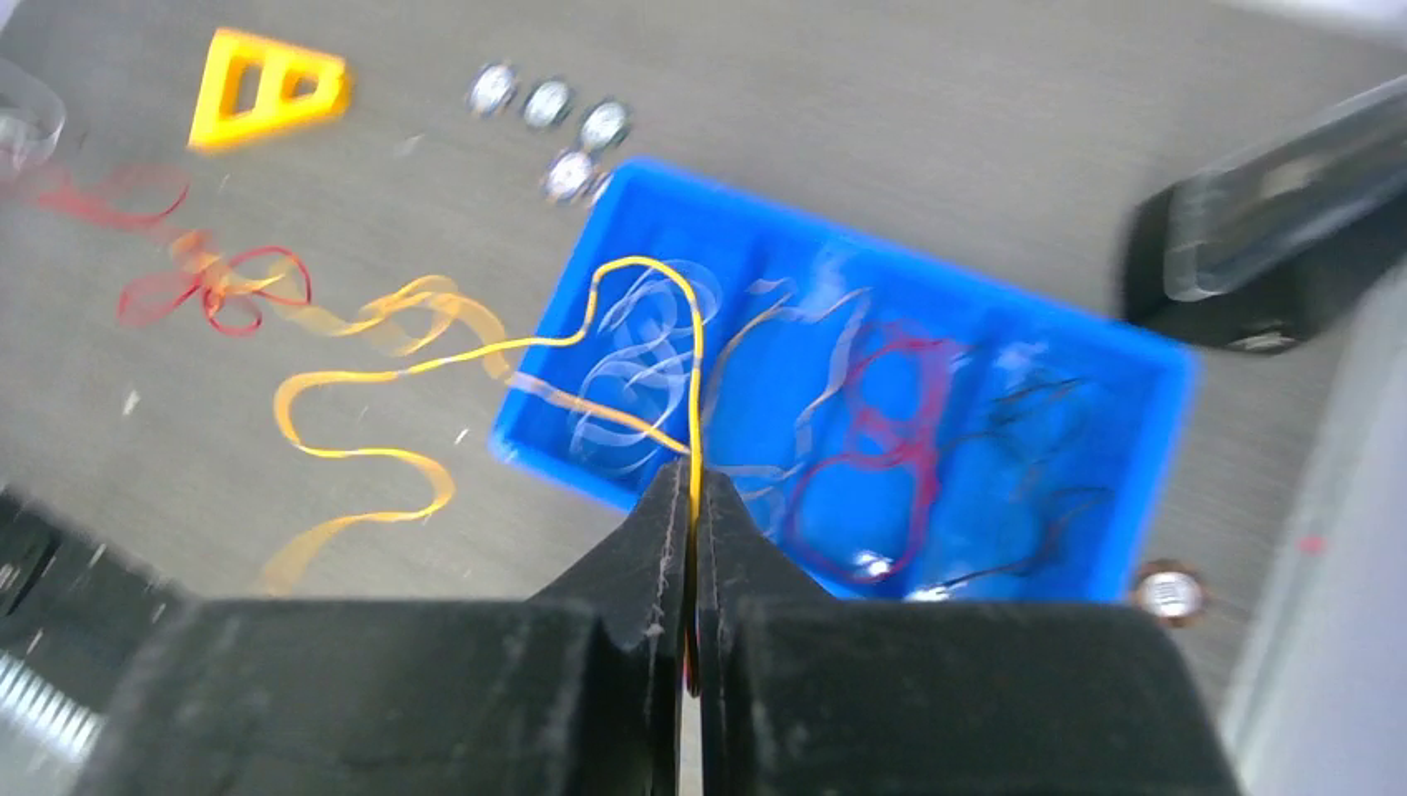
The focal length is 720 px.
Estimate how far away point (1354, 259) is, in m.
0.346
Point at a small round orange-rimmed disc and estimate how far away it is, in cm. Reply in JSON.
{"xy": [1170, 592], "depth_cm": 43.9}
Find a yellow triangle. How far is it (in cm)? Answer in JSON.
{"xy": [291, 65], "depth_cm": 57.7}
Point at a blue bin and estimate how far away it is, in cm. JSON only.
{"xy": [1062, 385], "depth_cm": 45.9}
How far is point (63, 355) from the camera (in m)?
0.568
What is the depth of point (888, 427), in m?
0.475
